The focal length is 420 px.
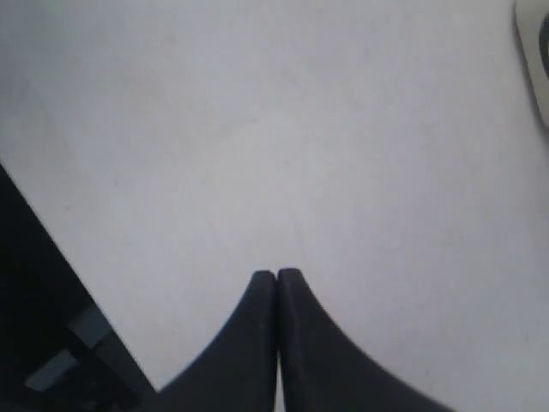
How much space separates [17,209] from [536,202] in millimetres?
406

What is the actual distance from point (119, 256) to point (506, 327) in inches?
13.00

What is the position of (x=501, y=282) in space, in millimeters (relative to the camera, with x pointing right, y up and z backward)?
(195, -81, -366)

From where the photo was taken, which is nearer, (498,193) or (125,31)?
(125,31)

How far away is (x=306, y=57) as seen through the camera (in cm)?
30.2

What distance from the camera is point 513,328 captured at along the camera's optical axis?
0.376 metres

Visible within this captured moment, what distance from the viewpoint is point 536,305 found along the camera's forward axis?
14.78 inches

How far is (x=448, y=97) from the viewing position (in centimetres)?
32.7

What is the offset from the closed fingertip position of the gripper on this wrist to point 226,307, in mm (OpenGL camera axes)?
(-37, -57, -204)

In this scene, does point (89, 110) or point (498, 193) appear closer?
point (89, 110)

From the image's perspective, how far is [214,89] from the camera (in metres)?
0.294

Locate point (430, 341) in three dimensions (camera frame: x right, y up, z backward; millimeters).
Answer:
(134, -130, -363)

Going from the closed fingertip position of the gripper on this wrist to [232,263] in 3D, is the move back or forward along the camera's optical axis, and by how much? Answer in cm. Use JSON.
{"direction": "forward", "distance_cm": 19.9}

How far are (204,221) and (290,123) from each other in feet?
0.312

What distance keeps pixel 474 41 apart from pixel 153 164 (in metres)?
0.254

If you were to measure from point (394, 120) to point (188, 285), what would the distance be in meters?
0.199

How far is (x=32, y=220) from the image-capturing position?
30.9 centimetres

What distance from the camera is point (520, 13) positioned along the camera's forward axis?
0.998ft

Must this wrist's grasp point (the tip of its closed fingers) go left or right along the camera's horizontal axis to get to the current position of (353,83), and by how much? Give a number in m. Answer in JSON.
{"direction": "right", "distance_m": 0.057}

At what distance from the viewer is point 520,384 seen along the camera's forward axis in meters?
0.392

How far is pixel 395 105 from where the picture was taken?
12.61 inches

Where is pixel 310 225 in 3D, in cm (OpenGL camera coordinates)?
(2.8, -2.8, -32.5)

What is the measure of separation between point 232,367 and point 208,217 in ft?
0.790

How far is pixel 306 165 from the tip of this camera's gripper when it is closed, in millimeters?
204
